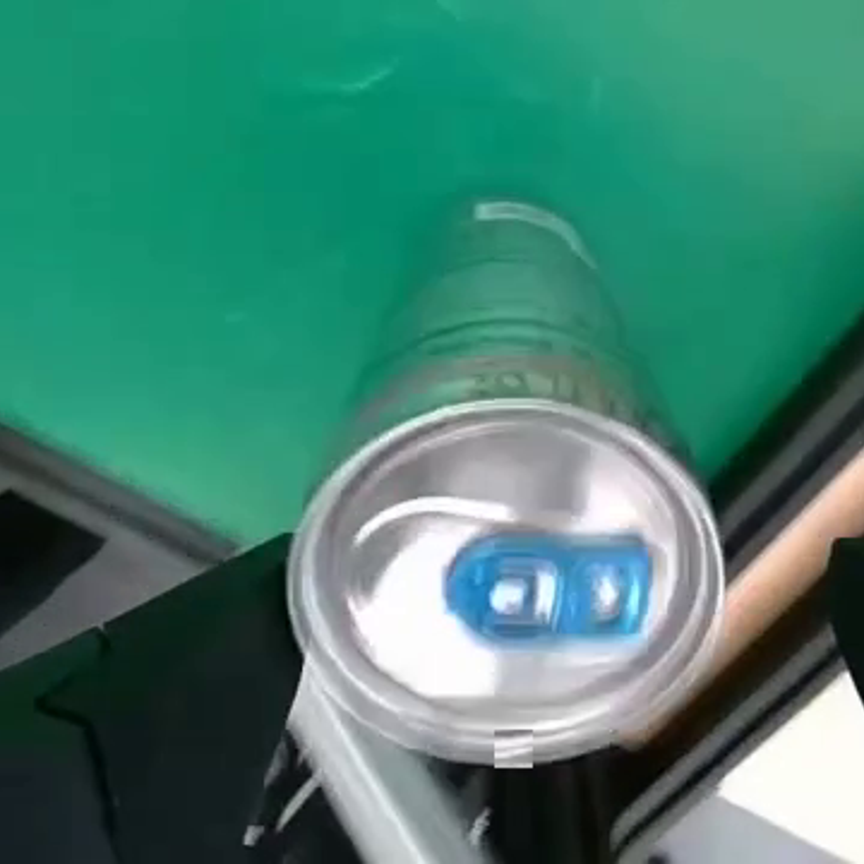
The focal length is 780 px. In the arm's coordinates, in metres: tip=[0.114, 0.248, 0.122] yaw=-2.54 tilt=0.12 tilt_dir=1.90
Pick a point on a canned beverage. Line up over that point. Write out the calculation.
Canned beverage: pixel (507, 565)
Going straight down, the gripper lands at: (579, 567)
Error right in the image: about -0.010 m
Error up in the image: about 0.013 m
Image right, in the arm's axes = (cos(yaw), sin(yaw)) = (cos(-2.54), sin(-2.54)) = (-0.824, -0.566)
Image up, in the arm's axes = (-sin(yaw), cos(yaw)) = (0.566, -0.824)
Move = error right * image right + error up * image up = -0.010 * (-0.824, -0.566) + 0.013 * (0.566, -0.824) = (0.016, -0.005) m
Goal = tip + move = (0.114, 0.248) + (0.016, -0.005) = (0.130, 0.243) m
Distance to move = sqrt(0.016^2 + (-0.005)^2) = 0.017 m
Lined up to begin with (within 0.02 m)? 0.017 < 0.02, so yes
